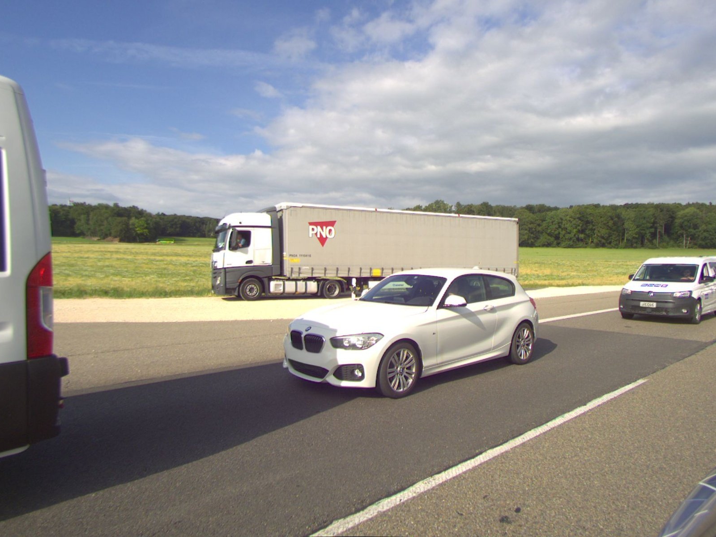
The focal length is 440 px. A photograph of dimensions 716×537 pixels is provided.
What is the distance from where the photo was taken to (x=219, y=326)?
10.6 meters

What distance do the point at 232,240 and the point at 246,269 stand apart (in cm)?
131

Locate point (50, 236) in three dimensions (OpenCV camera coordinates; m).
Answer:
(-1.81, -0.18, 2.61)

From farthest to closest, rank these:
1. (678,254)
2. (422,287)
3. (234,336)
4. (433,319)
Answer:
1. (678,254)
2. (234,336)
3. (422,287)
4. (433,319)

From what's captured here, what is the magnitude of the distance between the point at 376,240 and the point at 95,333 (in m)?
13.6

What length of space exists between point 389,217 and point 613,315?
10775 millimetres

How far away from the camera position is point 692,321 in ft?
38.2

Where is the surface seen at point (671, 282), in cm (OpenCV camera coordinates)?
(844, 35, 1199)

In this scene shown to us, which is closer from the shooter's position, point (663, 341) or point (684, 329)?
point (663, 341)

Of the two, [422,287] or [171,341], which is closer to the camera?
[422,287]

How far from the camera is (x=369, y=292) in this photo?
6691mm

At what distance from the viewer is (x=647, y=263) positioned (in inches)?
527

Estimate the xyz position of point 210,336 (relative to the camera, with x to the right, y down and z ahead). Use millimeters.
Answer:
(-2985, 1316, 8991)

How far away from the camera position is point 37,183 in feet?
8.49

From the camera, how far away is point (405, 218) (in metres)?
21.8

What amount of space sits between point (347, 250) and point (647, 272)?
457 inches

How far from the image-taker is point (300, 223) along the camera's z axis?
765 inches

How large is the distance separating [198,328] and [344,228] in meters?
11.1

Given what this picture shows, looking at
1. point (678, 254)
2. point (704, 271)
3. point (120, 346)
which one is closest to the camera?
point (120, 346)

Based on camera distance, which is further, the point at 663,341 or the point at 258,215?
the point at 258,215

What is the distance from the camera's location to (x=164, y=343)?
810 cm

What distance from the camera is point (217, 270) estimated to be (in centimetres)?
1846

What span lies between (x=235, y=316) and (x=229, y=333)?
3.65 m
